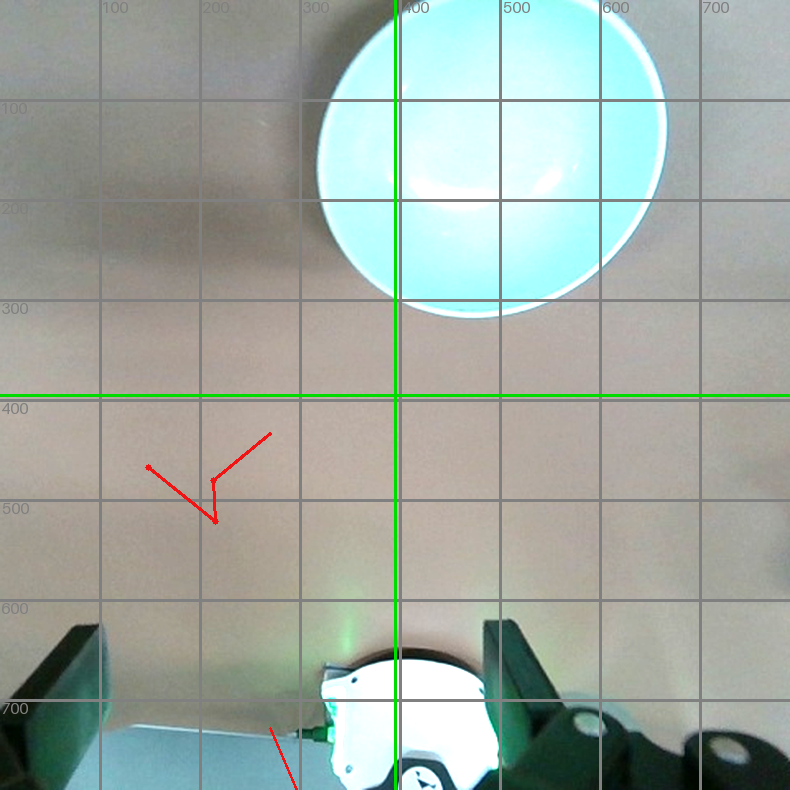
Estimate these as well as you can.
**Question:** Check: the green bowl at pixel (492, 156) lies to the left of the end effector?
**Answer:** no

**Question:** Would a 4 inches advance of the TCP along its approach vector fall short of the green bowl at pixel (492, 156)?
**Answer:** yes

